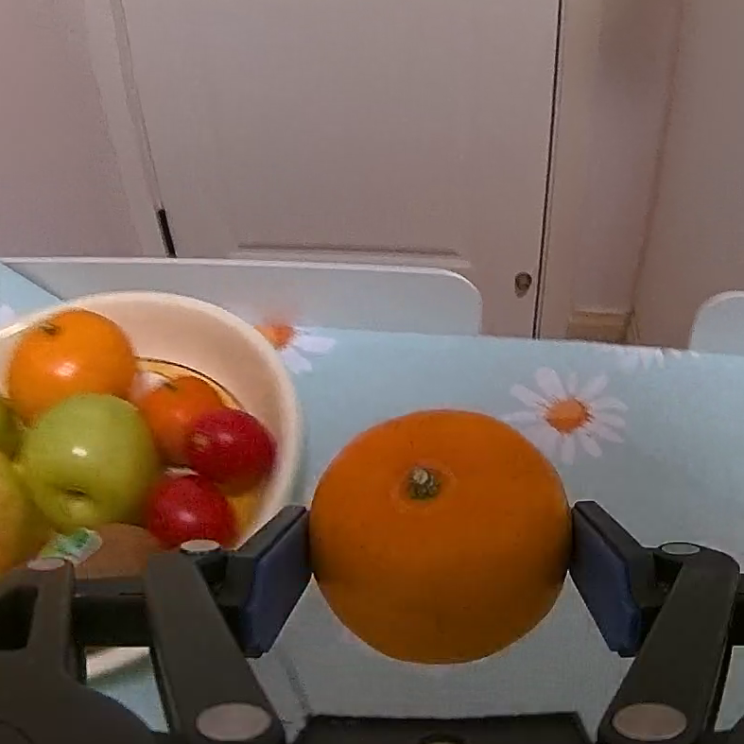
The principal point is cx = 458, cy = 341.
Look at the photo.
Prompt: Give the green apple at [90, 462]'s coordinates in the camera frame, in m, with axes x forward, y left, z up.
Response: (0.222, 0.122, -0.036)

